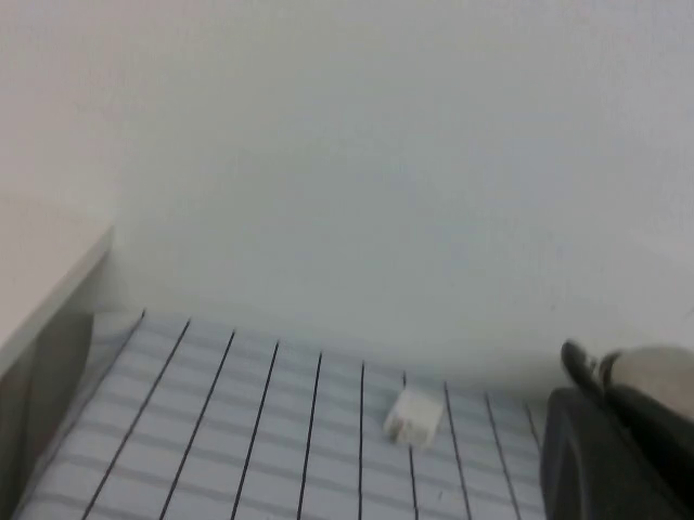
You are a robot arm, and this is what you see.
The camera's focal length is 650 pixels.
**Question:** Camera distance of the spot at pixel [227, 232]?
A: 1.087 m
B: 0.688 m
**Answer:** B

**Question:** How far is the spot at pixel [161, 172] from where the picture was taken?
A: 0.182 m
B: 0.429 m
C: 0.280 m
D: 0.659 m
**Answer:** D

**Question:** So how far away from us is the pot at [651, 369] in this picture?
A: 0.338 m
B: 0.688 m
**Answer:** B

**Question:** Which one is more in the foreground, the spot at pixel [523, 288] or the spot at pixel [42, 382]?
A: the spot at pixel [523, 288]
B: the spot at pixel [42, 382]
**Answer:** A

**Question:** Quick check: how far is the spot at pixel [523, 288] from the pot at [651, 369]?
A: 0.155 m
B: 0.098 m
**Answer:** A

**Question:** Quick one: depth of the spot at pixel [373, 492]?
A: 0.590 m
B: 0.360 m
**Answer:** A

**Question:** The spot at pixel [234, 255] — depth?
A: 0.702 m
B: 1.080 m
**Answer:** A

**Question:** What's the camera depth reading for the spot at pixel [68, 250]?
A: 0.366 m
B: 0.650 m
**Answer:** B

